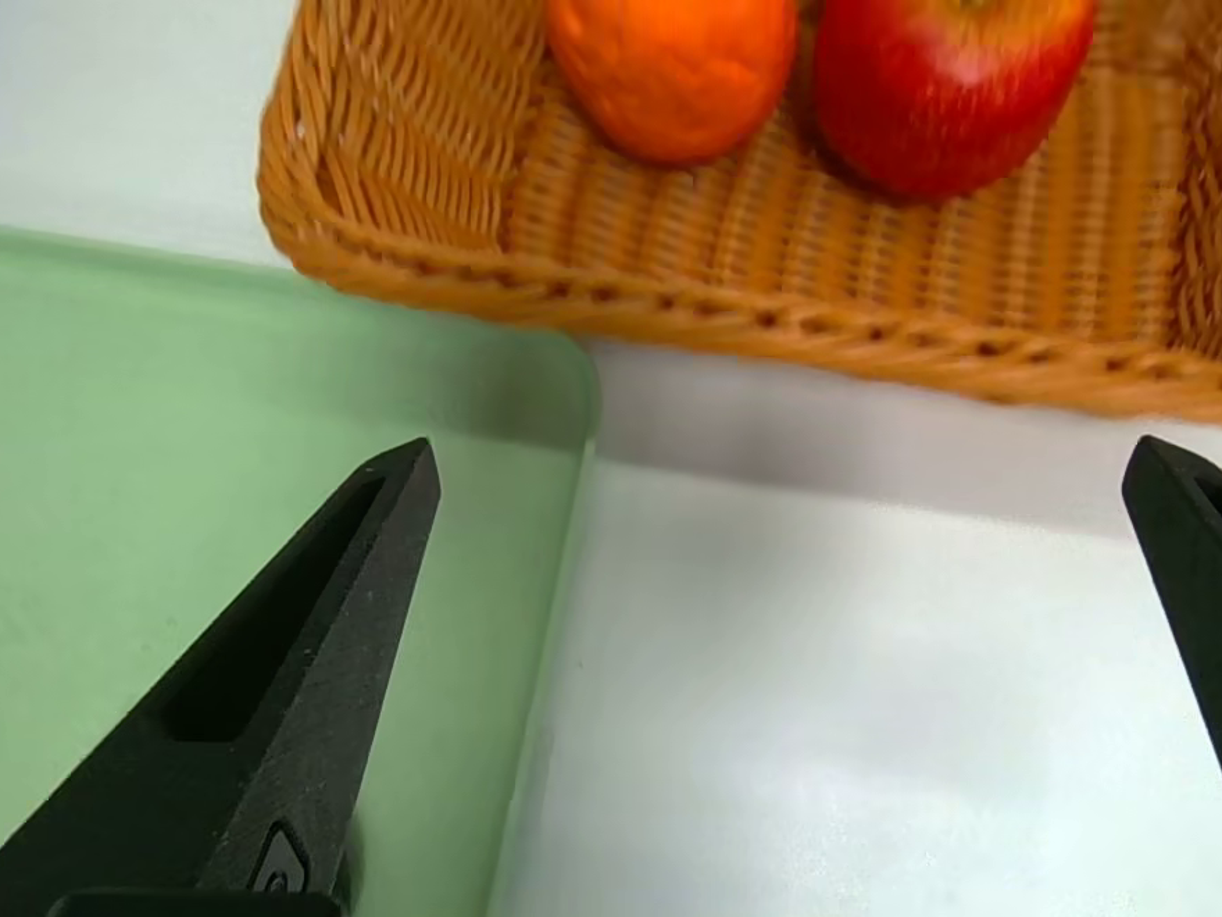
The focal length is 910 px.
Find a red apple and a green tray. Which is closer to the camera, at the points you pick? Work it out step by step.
Red apple: pixel (943, 71), depth ≈ 23.8 cm
Green tray: pixel (97, 411), depth ≈ 29.9 cm
Compare the depths: 23.8 < 29.9
Closer to the camera: red apple
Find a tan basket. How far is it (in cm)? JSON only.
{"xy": [1221, 266], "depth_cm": 27.5}
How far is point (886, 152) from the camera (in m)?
0.262
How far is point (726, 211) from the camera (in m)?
0.297
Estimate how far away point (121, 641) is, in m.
0.278
